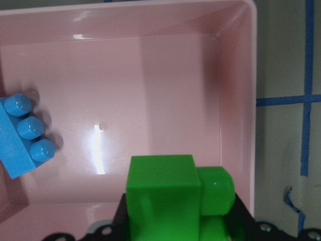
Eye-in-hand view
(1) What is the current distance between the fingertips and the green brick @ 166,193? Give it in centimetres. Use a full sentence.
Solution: The straight-line distance between the gripper tips and the green brick @ 166,193 is 4.9 cm.
